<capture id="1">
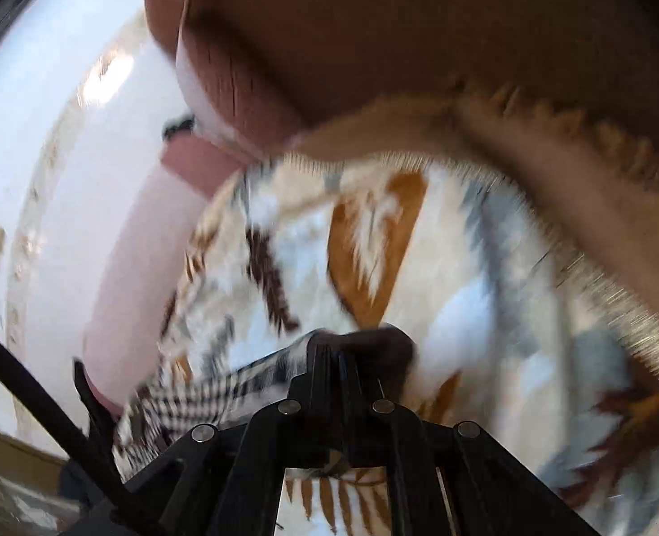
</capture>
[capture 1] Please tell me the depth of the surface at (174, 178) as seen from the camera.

50 cm

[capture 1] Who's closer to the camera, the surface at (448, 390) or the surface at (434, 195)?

the surface at (448, 390)

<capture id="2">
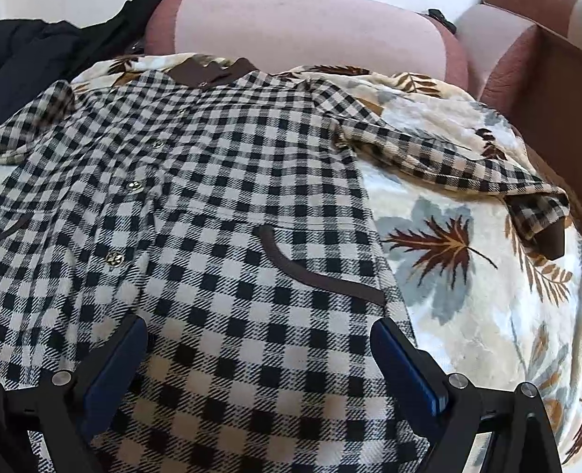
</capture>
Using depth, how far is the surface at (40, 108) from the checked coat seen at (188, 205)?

30 cm

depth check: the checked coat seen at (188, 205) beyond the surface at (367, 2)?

no

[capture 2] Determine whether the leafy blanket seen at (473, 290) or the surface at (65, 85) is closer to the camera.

the leafy blanket seen at (473, 290)

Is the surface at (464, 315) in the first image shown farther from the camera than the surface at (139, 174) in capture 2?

no

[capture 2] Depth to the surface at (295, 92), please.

40 cm

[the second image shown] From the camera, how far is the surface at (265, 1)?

48 cm

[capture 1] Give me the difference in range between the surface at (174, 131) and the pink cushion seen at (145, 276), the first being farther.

8 cm

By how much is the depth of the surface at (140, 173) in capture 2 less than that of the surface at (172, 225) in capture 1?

25 cm

